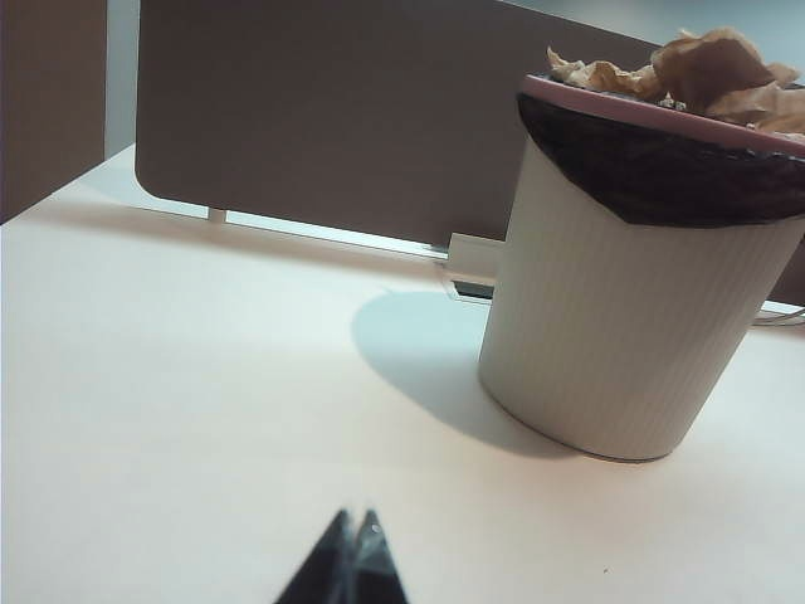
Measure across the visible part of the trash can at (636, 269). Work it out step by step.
Actual size ≈ 25.9 cm
Edges: (594, 453), (674, 111)
Apparent size = √((674 - 594)² + (453 - 111)²) = 351 px
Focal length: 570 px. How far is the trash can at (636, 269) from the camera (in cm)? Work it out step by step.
Depth = focal length · actual size / apparent size = 570 · 25.9 / 351 = 42.1 cm
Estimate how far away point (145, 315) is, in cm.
50.9
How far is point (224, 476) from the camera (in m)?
0.35
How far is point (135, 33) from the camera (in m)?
1.68
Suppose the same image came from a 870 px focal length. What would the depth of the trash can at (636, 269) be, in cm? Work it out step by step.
Depth = focal length · actual size / apparent size = 870 · 25.9 / 351 = 64.2 cm
